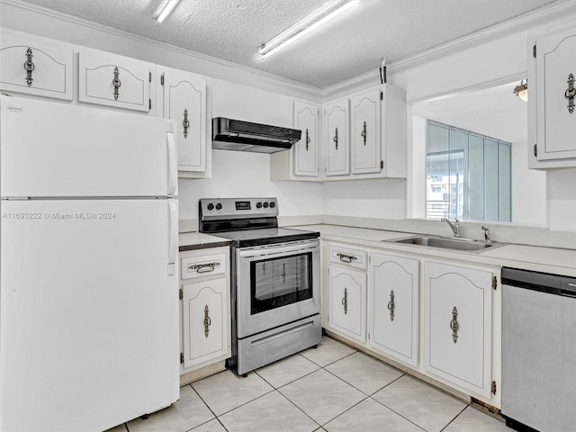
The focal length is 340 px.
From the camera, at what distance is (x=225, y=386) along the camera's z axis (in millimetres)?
2209

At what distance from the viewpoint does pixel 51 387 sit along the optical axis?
61.3 inches

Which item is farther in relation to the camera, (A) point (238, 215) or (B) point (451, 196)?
(B) point (451, 196)

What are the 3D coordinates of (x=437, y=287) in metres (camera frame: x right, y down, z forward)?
(0.92, 0.44, 2.08)

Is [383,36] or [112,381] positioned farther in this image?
[383,36]

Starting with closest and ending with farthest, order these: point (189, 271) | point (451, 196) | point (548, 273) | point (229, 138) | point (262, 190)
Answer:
point (548, 273) < point (189, 271) < point (229, 138) < point (262, 190) < point (451, 196)

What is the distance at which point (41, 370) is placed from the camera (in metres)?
1.54

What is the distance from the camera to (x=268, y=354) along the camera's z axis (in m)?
2.45

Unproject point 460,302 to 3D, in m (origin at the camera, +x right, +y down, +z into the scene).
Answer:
(1.00, 0.50, 1.96)

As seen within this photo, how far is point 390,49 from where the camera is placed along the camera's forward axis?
2.77 meters

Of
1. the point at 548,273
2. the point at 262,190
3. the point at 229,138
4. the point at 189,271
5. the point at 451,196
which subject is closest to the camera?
the point at 548,273

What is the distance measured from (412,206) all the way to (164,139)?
2.16m

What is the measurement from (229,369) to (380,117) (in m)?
2.30

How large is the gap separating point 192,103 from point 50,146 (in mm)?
1139

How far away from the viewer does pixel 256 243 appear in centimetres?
238

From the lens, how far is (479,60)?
2.51 metres

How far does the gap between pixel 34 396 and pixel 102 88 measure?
1695 millimetres

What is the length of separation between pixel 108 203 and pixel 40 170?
0.30 m

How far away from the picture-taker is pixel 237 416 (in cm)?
191

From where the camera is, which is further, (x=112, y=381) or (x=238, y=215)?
(x=238, y=215)

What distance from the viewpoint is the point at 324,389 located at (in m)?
2.17

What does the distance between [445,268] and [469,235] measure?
0.68m

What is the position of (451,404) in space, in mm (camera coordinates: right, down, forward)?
(967, 1116, 2002)
